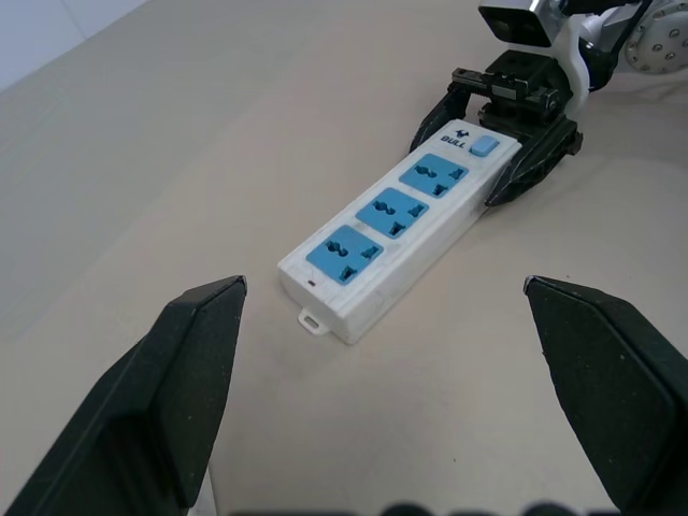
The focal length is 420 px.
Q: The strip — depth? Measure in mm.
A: 256
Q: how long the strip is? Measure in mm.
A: 183
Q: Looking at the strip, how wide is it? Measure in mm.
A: 63
